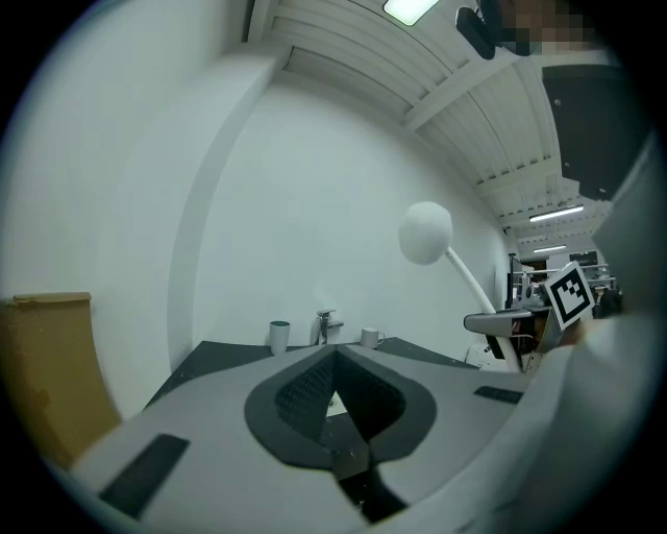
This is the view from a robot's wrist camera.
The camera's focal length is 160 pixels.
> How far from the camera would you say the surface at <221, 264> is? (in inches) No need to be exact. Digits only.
24
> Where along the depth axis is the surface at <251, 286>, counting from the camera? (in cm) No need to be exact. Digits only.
66
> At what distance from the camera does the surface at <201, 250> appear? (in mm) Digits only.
570
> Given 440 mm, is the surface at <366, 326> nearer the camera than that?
no
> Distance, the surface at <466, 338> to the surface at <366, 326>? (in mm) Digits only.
1518
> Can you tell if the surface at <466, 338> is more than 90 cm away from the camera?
yes
